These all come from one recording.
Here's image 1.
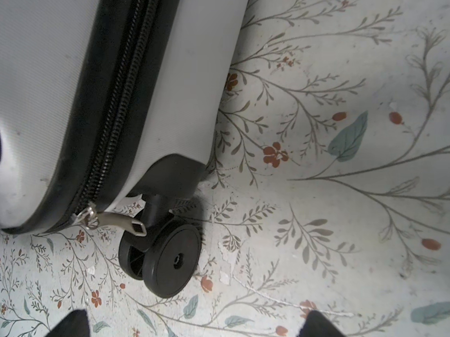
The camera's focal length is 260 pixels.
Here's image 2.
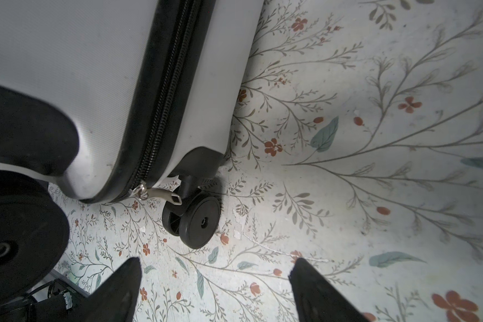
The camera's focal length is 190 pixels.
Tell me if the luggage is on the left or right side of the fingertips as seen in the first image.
left
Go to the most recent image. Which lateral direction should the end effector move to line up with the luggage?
left
